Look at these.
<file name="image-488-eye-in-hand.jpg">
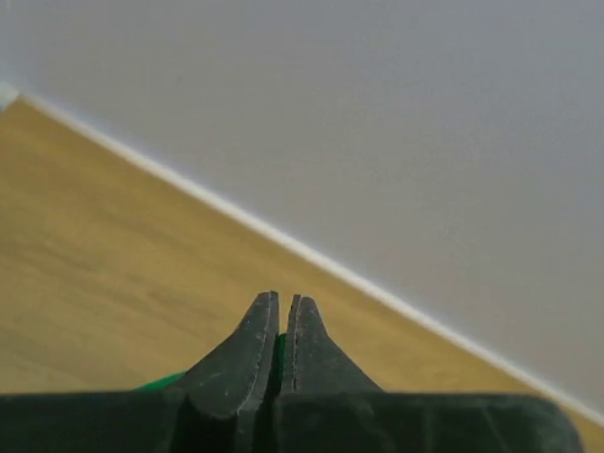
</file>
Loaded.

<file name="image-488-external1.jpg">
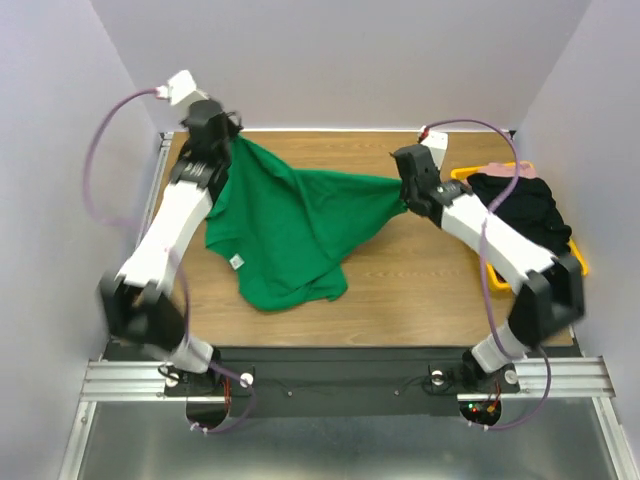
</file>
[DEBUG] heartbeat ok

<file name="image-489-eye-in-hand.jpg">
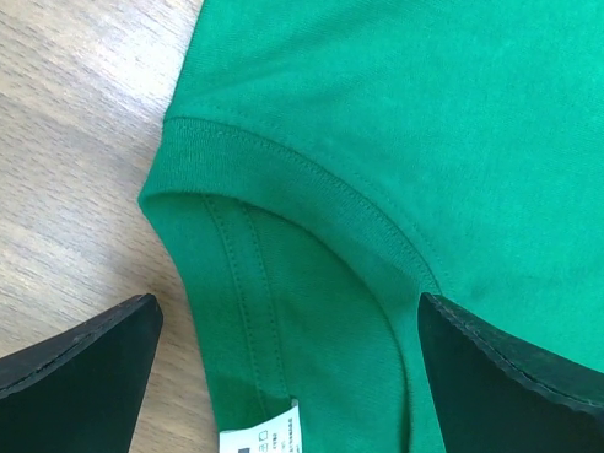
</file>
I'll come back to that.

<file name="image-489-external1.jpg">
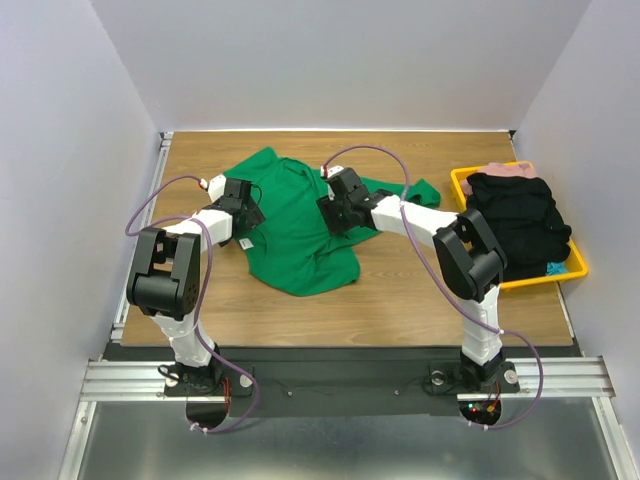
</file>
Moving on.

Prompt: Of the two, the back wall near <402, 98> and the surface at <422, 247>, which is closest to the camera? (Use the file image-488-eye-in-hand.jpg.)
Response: That would be the back wall near <402, 98>.

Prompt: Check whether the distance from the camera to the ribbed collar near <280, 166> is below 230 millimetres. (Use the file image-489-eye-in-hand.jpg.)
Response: yes

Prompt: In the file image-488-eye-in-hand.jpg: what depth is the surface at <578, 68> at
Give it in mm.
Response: 377 millimetres.

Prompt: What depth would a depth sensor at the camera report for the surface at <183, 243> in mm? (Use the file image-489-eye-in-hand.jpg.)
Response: The camera is 151 millimetres from the surface at <183, 243>.

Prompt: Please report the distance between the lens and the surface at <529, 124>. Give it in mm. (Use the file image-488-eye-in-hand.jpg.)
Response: That's 421 millimetres.

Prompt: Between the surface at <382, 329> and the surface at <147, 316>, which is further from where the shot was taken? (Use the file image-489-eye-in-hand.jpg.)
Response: The surface at <382, 329>, it's more distant.

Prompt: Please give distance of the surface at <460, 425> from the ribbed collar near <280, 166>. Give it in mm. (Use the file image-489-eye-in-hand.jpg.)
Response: approx 89 millimetres

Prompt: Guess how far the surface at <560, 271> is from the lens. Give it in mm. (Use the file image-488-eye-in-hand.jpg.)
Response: Roughly 537 millimetres from the viewpoint.

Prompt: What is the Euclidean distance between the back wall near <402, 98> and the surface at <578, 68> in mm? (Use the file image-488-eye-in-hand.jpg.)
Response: About 141 millimetres.

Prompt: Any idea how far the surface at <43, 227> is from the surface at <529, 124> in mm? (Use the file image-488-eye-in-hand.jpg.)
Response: About 475 millimetres.

